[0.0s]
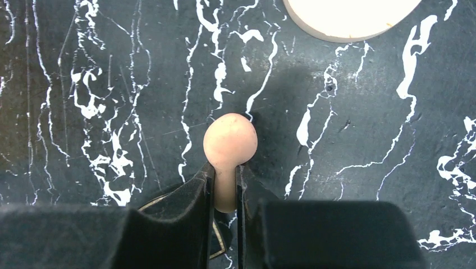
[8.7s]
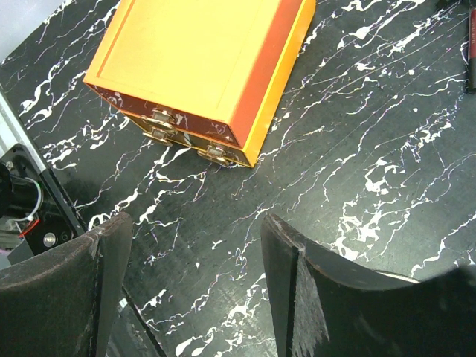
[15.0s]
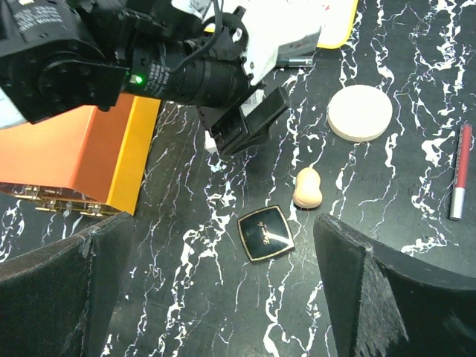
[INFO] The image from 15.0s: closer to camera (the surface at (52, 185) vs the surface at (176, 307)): the surface at (52, 185)
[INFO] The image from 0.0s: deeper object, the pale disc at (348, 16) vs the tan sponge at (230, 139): the pale disc
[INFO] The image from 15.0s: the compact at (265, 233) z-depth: 428 mm
